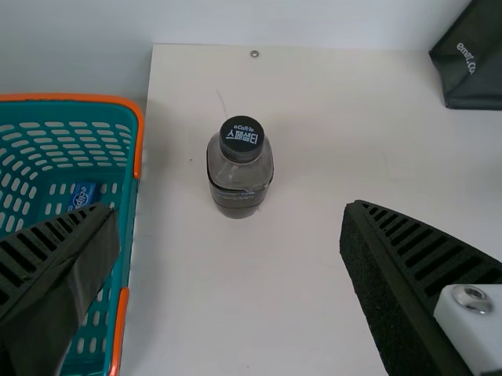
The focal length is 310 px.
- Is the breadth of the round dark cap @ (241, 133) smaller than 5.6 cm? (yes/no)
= Yes.
